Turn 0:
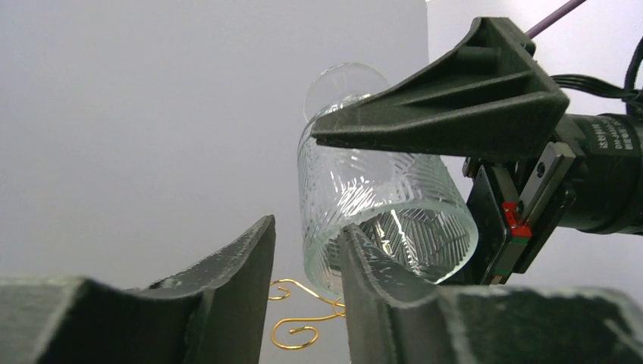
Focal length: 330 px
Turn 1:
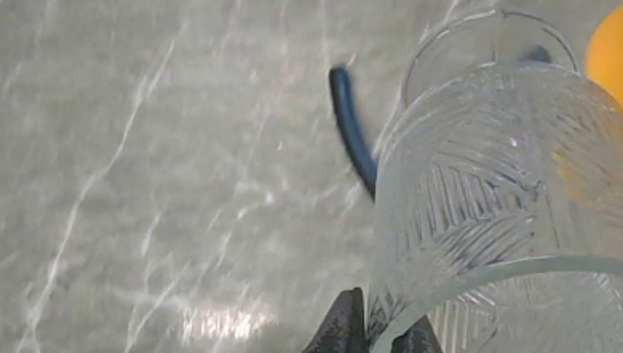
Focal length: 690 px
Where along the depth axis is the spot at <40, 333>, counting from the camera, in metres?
0.438
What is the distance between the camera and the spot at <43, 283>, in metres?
0.435
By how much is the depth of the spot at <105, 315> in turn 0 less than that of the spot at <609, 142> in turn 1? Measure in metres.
0.092
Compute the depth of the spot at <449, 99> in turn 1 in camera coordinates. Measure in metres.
0.148
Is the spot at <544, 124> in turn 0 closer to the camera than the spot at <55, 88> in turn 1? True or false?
true
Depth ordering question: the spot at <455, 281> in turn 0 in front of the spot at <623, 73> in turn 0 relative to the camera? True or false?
true
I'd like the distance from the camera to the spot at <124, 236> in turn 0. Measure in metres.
0.506
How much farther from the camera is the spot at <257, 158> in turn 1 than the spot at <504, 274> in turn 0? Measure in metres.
0.264
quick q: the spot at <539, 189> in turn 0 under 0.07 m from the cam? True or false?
false
